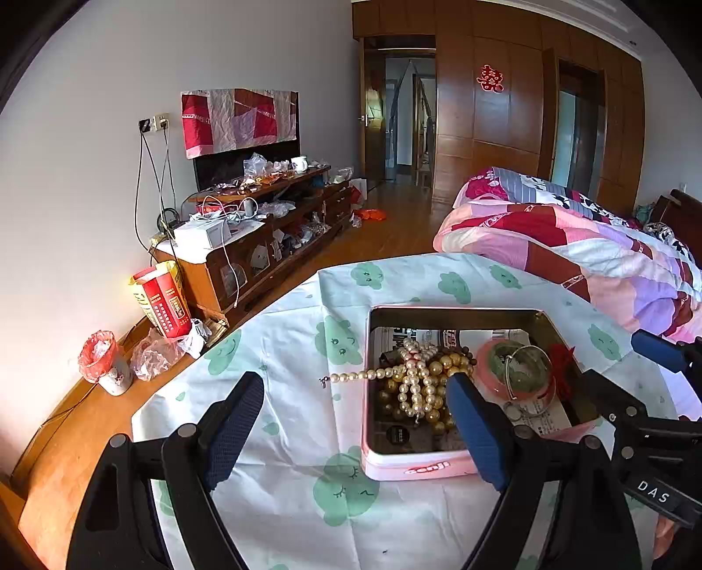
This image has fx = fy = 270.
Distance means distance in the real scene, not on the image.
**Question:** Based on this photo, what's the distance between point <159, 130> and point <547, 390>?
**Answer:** 1572 millimetres

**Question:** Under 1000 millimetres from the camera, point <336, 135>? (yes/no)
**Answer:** No

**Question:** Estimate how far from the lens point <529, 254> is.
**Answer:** 522 millimetres

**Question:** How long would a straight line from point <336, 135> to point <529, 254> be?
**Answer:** 2381 millimetres

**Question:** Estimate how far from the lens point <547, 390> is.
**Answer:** 194 millimetres

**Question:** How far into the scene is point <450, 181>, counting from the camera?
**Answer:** 2713 millimetres

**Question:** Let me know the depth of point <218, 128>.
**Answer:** 1016 millimetres

